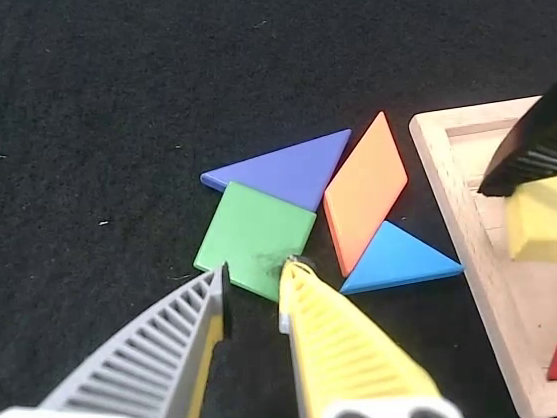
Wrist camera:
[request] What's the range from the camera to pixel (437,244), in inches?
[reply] About 7.0 in
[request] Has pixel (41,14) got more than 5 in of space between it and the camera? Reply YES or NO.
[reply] YES
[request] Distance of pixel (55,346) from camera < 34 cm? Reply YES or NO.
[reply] YES
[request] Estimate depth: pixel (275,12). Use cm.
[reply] About 22.2 cm
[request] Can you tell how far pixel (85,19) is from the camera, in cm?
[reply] About 21.2 cm
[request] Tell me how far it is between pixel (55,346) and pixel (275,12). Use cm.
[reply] About 17.5 cm
